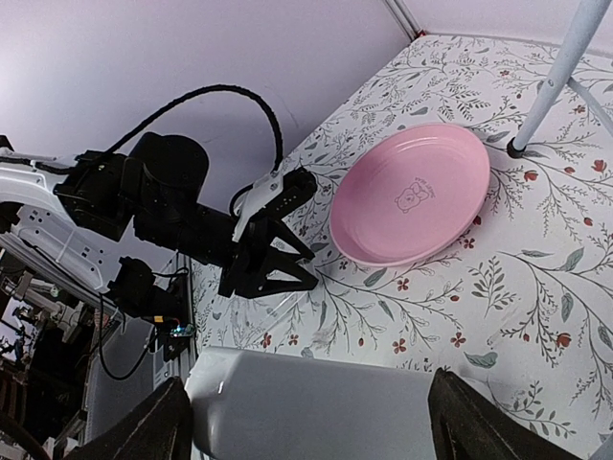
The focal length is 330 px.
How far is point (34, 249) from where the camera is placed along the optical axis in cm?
60.5

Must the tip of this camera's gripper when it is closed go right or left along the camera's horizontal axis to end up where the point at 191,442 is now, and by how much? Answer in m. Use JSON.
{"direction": "left", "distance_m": 0.040}

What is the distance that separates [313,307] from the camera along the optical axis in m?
0.369

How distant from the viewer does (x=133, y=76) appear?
0.530 metres

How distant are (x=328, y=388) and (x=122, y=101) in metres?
0.658

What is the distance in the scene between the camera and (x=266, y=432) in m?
0.083

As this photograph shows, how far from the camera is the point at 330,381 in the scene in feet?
0.336

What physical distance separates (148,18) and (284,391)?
666mm

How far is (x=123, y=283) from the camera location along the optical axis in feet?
1.566

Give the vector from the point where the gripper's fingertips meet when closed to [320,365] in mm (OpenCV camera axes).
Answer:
(3, -6, 10)

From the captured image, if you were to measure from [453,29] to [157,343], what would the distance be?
0.859 metres

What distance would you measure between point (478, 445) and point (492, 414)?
1.0 cm

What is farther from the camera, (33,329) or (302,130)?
(33,329)

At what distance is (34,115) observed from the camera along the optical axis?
47.9cm

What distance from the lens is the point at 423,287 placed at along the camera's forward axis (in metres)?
0.290

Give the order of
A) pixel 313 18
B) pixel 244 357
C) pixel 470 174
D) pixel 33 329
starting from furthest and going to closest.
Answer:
pixel 33 329
pixel 313 18
pixel 470 174
pixel 244 357

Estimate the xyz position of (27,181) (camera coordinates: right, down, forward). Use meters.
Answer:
(-0.319, -0.053, 0.274)

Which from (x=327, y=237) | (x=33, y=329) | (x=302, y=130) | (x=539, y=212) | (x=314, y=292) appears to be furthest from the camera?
(x=33, y=329)

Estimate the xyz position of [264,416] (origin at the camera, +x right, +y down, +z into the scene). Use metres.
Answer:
(-0.013, 0.056, 0.086)

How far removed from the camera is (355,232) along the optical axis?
0.385 metres

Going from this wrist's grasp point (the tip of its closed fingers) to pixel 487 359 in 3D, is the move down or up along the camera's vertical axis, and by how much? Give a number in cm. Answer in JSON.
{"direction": "down", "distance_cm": 4.9}

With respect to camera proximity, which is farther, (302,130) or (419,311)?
(302,130)

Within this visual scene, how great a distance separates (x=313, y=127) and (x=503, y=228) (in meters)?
0.529

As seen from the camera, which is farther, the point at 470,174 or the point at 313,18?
the point at 313,18

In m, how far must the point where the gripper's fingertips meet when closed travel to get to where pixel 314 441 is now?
0.016

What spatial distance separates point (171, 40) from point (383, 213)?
20.28 inches

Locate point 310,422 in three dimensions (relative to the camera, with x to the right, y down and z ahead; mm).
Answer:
(1, 62, 92)
